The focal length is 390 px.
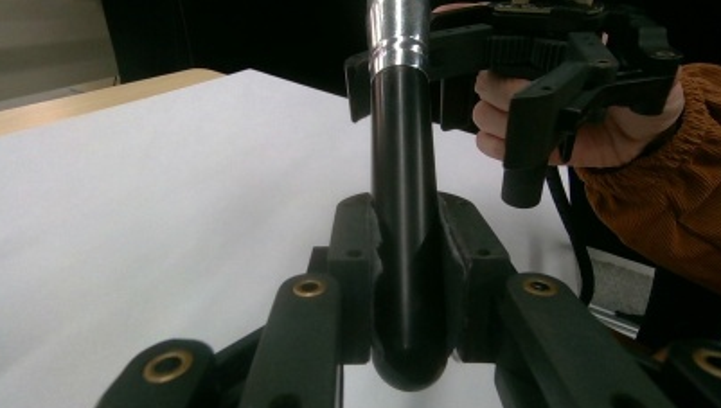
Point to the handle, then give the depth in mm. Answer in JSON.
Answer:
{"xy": [403, 209], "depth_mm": 90}

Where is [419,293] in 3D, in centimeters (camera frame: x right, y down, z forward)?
(1.2, 1.9, 8.2)

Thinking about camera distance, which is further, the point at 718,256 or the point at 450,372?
the point at 718,256

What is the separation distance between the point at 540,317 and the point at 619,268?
1575 millimetres

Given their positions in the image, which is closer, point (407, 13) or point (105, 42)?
point (407, 13)

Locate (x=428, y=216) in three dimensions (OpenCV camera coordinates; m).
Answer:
(0.016, 0.003, 0.091)

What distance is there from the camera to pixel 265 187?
0.35 metres

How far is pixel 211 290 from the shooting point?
0.789 ft

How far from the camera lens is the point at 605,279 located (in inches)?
50.73

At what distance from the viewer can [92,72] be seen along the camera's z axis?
156.9 cm

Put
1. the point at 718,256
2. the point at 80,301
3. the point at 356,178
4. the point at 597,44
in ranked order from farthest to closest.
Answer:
1. the point at 356,178
2. the point at 718,256
3. the point at 80,301
4. the point at 597,44

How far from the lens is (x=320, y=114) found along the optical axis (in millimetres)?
520

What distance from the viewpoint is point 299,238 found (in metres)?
0.30

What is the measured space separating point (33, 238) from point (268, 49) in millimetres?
1054

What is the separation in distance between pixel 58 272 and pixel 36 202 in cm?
8.3

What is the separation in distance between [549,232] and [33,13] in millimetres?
1717

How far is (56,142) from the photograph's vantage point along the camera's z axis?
0.35m

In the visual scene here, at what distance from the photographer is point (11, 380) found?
0.18 m
